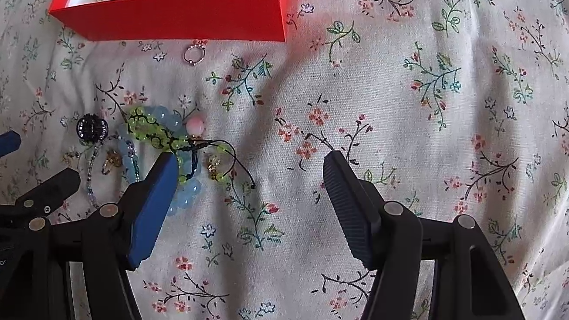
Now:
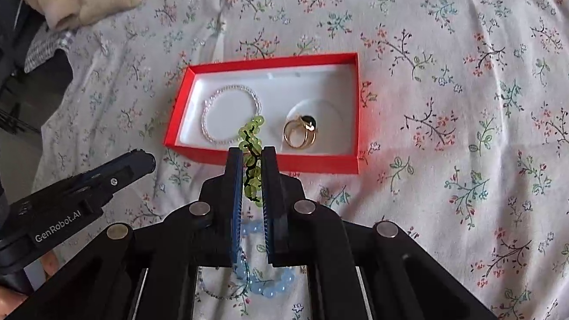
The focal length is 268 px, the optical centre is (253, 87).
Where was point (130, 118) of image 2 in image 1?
[33, 9]
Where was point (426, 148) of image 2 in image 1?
[376, 16]
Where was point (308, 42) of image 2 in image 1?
out of view
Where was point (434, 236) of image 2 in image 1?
[394, 133]
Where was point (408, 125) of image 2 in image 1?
out of view
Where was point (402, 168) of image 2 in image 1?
[344, 34]
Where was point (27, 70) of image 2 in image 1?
out of view
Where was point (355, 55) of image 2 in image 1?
out of view
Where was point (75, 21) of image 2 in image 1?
out of view
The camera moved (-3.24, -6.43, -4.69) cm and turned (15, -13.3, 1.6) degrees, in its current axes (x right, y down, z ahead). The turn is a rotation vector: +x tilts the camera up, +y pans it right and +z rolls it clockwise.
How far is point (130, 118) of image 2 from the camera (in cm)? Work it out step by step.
In image 1: (33, 9)
Lens distortion: too large to triangulate
Depth ≈ 36.7 cm
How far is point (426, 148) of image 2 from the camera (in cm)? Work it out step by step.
In image 1: (376, 16)
Lens distortion: too large to triangulate
Depth ≈ 19.8 cm
